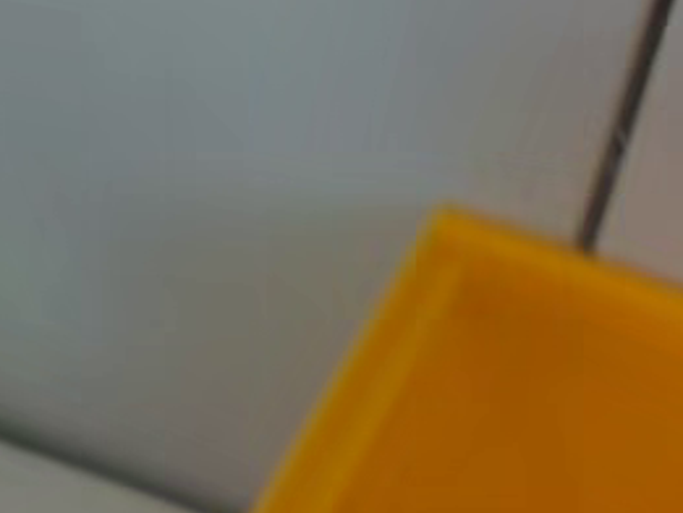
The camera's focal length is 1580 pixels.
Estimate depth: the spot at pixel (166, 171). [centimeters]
Around 33.8 cm.
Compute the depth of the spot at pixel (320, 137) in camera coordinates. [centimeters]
Around 31.9 cm.
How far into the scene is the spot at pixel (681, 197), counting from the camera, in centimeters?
Around 30.3 cm.
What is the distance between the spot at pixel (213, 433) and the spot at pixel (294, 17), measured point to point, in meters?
Around 0.125 m.
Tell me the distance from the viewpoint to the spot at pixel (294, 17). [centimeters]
Around 30.2 cm.
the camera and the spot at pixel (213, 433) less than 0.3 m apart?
No.
